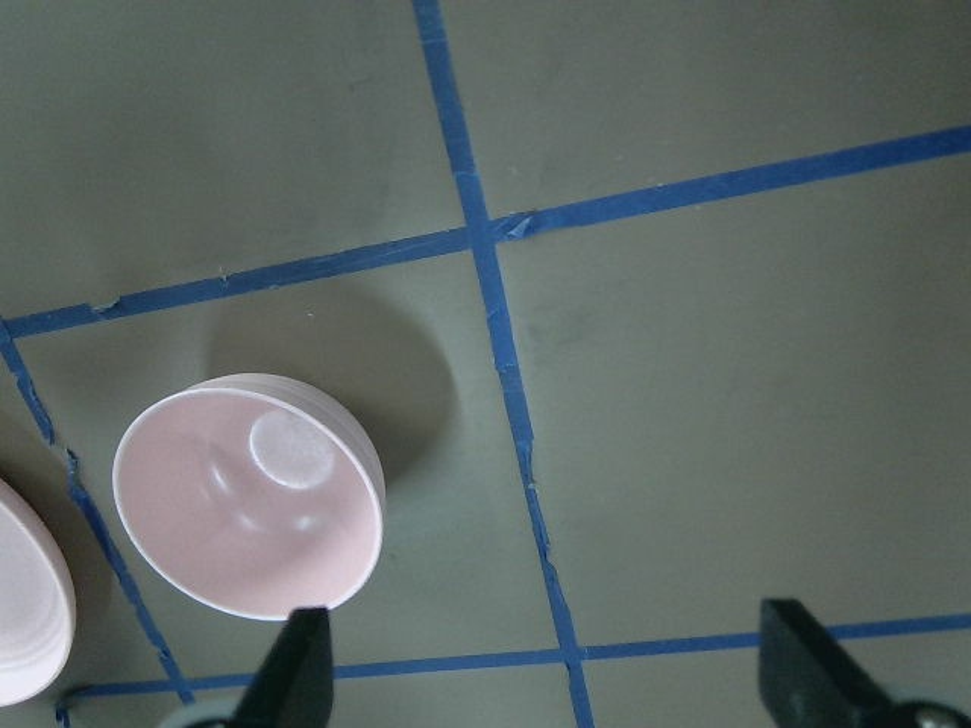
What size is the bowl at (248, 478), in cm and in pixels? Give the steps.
Real size ≈ 12.2 cm
Edges: (126, 528), (380, 468)
Size in pixels = √((380 − 126)² + (528 − 468)²) = 261 px
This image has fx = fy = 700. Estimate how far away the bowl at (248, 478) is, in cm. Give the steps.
Depth = focal length × real size ÷ size in pixels = 700 × 12.2 ÷ 261 = 32.7 cm
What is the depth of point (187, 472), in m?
0.336
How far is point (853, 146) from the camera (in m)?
0.266
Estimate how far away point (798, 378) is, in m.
0.305
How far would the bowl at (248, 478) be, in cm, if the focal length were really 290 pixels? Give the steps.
Depth = focal length × real size ÷ size in pixels = 290 × 12.2 ÷ 261 = 13.6 cm
